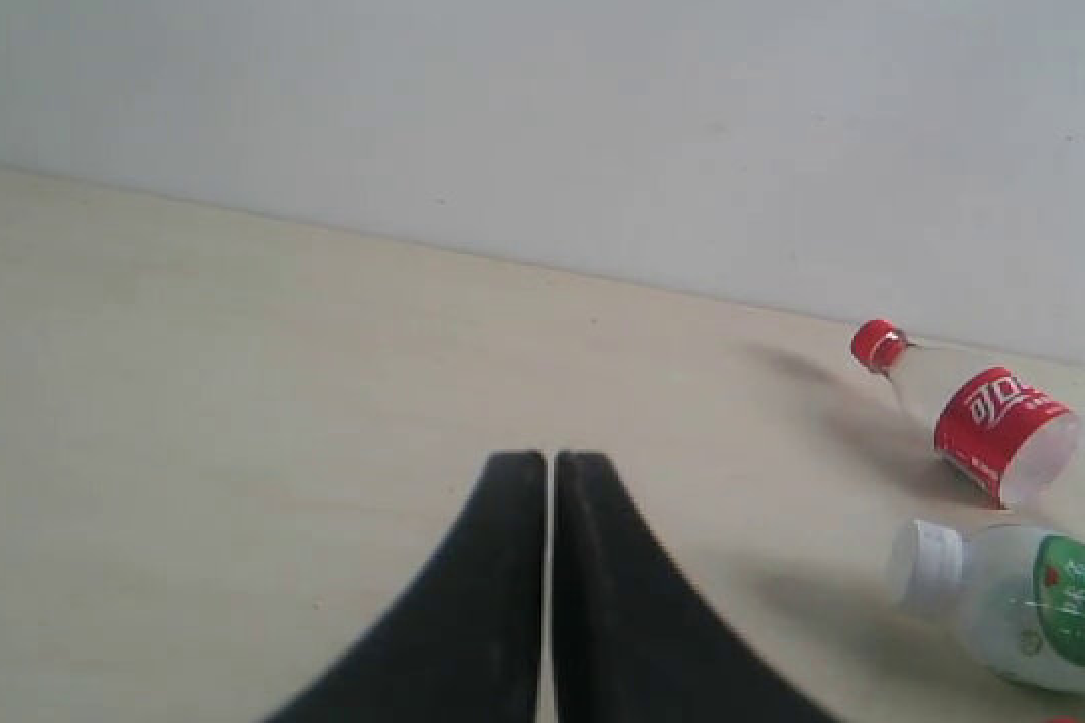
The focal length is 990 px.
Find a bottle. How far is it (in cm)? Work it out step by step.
Position in the image: (1047, 607)
Edge pixels: (1033, 683), (1067, 536)
Size in pixels = √((1067 − 1033)² + (683 − 536)²) = 151 px
Real size ≈ 5.9 cm
Distance from the camera = focal length × real size ÷ size in pixels = 990 × 5.9 ÷ 151 = 38.7 cm
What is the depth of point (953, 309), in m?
0.730
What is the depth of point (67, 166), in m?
0.664
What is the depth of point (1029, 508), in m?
0.552
